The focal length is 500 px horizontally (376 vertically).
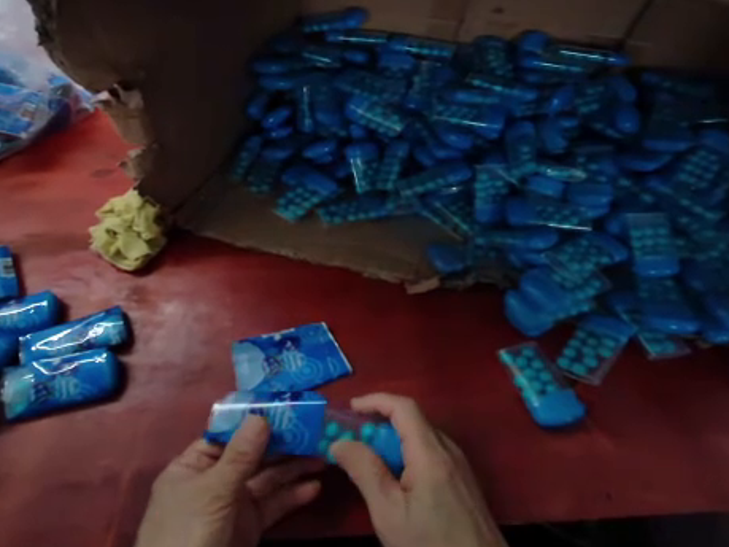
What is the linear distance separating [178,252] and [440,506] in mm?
321

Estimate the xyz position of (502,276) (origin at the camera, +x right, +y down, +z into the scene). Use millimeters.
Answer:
(121, 1, 460)

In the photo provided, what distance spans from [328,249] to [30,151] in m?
0.39

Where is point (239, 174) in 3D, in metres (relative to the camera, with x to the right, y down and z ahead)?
(-0.127, -0.130, 0.485)

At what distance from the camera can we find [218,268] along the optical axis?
0.47 metres

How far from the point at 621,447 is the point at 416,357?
15.6 cm

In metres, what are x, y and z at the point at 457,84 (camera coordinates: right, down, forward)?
(0.089, -0.231, 0.423)

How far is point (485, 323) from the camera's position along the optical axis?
450mm

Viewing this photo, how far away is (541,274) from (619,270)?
0.07 meters

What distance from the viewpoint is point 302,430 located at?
33.9cm

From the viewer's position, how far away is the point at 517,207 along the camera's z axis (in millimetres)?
439

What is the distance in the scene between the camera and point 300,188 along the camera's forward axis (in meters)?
0.49

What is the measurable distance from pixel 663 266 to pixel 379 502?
32.6 centimetres

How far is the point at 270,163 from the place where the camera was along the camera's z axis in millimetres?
502

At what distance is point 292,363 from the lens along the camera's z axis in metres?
0.42

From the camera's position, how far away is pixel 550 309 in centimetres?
41.4

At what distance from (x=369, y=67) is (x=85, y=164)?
352 millimetres

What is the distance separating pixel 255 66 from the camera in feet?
1.39
